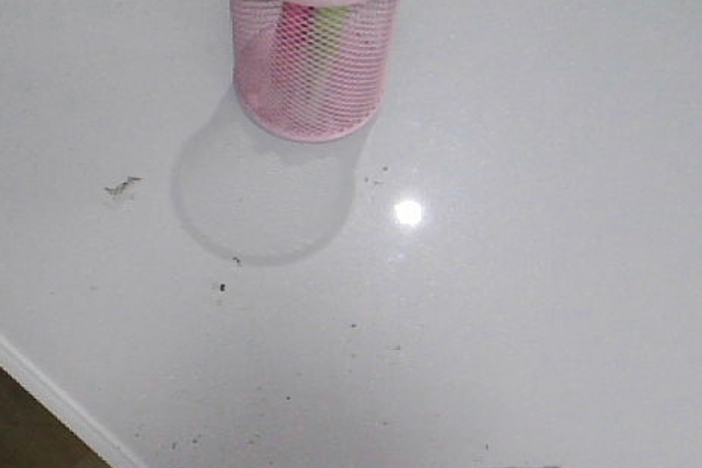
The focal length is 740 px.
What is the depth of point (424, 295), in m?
0.36
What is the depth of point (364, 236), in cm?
37.3
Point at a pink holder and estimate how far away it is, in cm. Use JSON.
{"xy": [308, 46], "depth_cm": 32.8}
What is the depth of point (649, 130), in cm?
41.1
